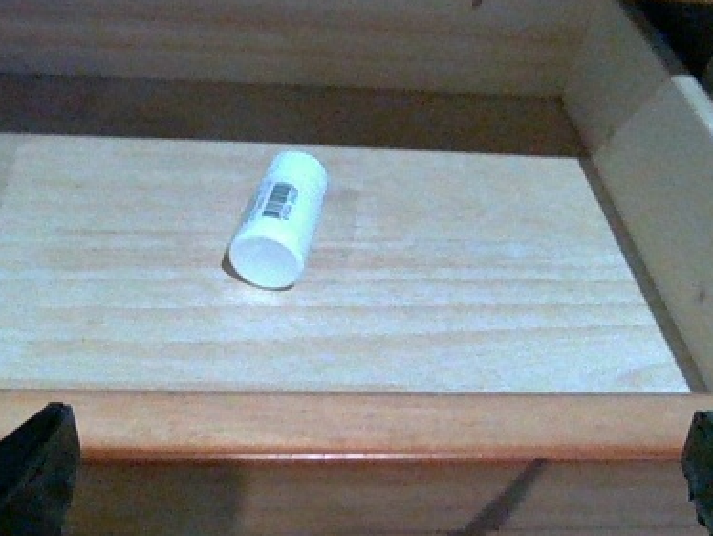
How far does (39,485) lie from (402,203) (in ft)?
0.90

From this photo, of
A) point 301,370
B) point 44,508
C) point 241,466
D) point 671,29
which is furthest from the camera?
point 671,29

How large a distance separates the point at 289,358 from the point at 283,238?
0.05 meters

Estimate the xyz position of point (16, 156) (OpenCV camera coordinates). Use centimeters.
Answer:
(-15.2, -5.0, 33.3)

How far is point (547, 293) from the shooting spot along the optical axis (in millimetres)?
320

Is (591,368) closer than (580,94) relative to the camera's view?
Yes

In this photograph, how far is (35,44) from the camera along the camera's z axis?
36.5 centimetres

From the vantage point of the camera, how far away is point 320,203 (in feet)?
1.07

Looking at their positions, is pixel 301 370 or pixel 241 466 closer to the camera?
pixel 241 466

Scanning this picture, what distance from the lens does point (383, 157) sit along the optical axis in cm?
37.0

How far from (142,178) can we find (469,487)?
0.23 meters

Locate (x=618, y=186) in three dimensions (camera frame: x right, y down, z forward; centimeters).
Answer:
(12.1, -3.8, 36.2)

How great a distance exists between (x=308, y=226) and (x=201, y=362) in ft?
0.23

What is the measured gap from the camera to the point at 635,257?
1.113 feet

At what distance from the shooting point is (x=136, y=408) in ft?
0.46

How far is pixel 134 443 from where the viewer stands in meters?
0.14

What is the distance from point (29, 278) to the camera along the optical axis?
0.29m

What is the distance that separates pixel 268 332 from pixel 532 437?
0.501ft

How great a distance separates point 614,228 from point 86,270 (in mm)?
231

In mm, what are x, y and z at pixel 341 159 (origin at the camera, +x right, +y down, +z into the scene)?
(-8, -51, 364)

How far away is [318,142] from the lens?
1.218ft

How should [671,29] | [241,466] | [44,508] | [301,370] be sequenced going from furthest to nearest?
[671,29], [301,370], [241,466], [44,508]
